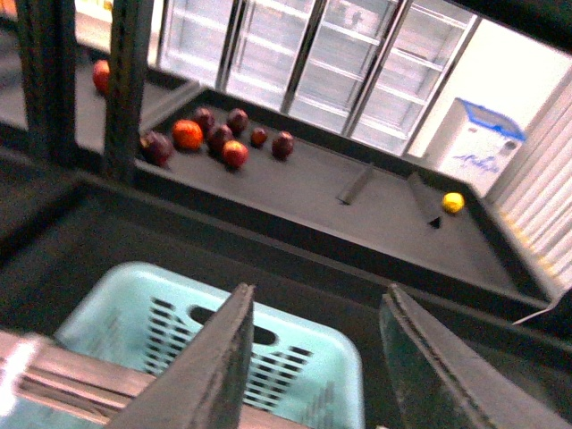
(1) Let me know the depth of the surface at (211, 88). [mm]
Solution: 1425 millimeters or so.
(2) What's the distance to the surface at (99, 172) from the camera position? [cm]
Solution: The depth is 77.5 centimeters.
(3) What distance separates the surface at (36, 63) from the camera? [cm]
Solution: 60.8 centimeters, roughly.
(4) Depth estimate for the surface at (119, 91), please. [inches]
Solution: Close to 24.3 inches.
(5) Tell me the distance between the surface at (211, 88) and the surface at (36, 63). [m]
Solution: About 0.867 meters.
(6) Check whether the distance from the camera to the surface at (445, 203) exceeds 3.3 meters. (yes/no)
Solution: no
